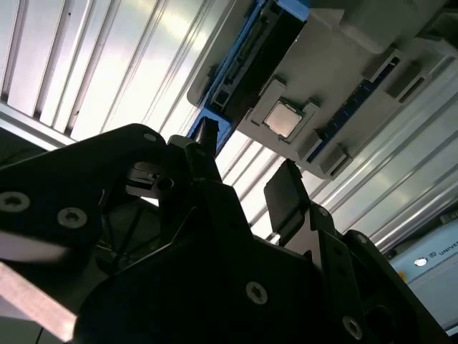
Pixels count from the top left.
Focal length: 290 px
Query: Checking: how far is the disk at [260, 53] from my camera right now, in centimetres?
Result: 15.7 cm
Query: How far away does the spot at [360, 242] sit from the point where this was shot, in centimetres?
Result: 11.2 cm
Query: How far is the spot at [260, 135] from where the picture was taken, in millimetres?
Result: 341 mm
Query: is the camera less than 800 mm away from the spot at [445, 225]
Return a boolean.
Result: true
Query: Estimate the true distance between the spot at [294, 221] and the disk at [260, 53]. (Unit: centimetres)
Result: 9.3 cm
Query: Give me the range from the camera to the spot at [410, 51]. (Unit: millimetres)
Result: 283 mm
